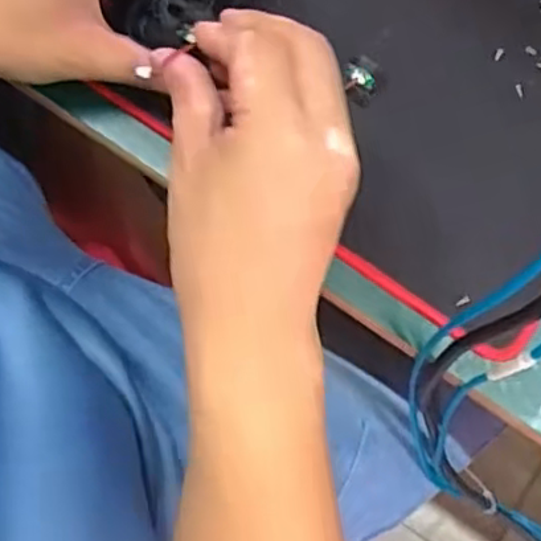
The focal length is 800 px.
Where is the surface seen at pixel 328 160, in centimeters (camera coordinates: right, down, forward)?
(2.3, -4.4, 31.6)

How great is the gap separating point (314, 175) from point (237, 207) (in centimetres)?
3.4

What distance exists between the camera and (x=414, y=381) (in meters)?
0.452

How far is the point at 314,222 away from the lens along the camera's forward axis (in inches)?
12.60

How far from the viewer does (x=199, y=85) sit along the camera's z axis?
0.357 metres

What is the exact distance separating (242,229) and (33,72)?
0.149m

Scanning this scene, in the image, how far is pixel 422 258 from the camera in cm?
45.8

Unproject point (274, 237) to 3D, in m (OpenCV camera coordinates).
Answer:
(0.001, -0.014, 0.314)

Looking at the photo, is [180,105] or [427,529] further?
[427,529]

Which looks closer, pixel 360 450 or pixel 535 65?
pixel 535 65

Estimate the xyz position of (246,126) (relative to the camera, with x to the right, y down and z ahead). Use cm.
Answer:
(-1.0, -5.8, 31.4)

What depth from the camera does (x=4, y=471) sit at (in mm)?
369

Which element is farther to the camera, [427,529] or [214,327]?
[427,529]

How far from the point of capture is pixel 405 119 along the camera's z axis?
44.1cm

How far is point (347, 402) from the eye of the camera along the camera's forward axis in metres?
0.552

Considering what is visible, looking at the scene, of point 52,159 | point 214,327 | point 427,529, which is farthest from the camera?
point 427,529

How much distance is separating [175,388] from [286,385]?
0.735 ft

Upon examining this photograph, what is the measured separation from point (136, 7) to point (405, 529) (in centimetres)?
91.8

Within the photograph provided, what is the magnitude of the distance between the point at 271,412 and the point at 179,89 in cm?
14.7

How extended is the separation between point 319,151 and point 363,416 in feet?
0.933

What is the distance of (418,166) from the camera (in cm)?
44.7

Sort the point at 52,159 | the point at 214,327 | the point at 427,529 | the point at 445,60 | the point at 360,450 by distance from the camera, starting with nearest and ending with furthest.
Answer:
1. the point at 214,327
2. the point at 445,60
3. the point at 360,450
4. the point at 52,159
5. the point at 427,529

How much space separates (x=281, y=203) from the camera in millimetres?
310
